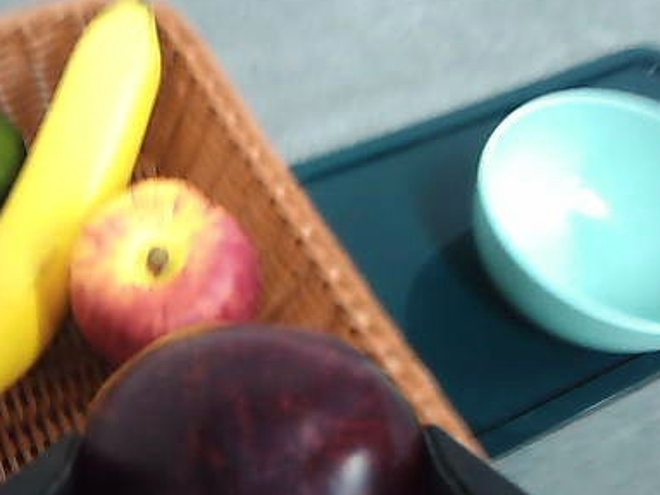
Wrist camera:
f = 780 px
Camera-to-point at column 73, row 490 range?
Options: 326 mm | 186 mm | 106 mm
106 mm
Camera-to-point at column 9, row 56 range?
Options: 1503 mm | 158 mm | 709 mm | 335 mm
335 mm
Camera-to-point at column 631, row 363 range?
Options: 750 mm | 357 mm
357 mm
